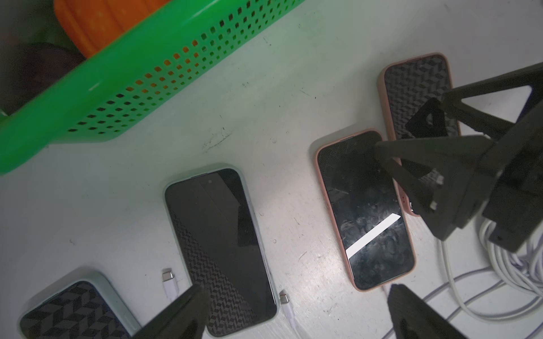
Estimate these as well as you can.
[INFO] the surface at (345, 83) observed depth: 0.197 m.
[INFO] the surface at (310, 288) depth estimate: 0.202 m.
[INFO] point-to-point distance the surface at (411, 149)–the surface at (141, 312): 0.277 m.
